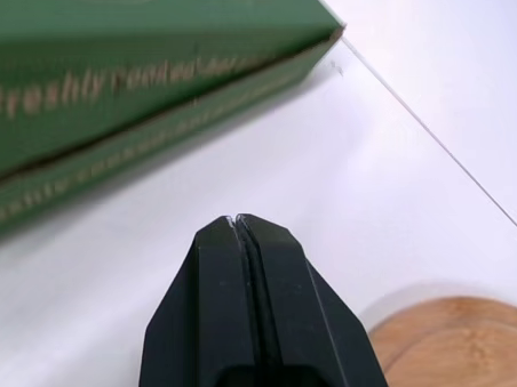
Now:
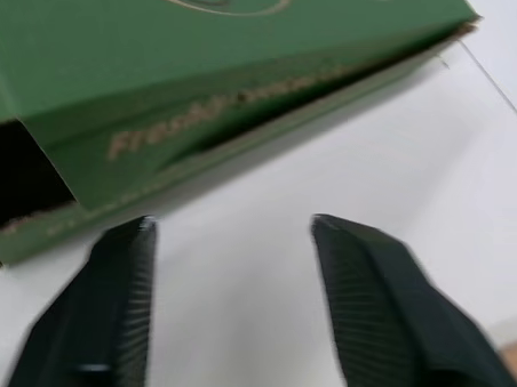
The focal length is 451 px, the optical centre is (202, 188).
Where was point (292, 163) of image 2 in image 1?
[204, 170]
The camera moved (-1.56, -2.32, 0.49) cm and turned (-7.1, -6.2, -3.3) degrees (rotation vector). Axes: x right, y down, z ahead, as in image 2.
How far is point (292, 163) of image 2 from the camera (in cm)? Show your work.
Same point in image 1: (204, 170)
Lens distortion: small
Without the rotation = (204, 170) rotated by (7.1, 6.2, 3.3) degrees = (256, 115)
Parallax in y = 115 - 163 = -48 px
Pixels from centre = 115 - 188 = -73 px
Depth = (focal length * move down - pixels from centre * move ahead) / parallax = (451 * (-2.32) - (-73) * 0.49) / (-48) = (-1046.32 - (-35.77)) / (-48) = -1010.55 / (-48) = 21.1 cm
